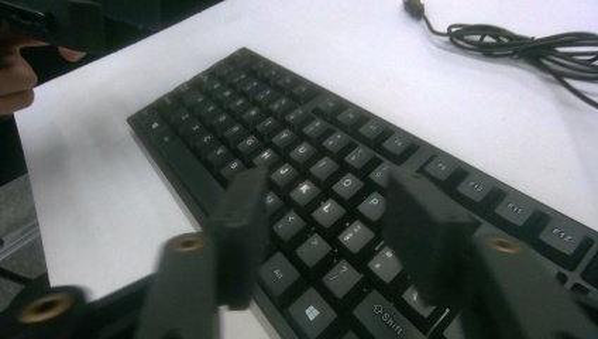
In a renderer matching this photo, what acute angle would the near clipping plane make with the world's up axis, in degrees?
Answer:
49
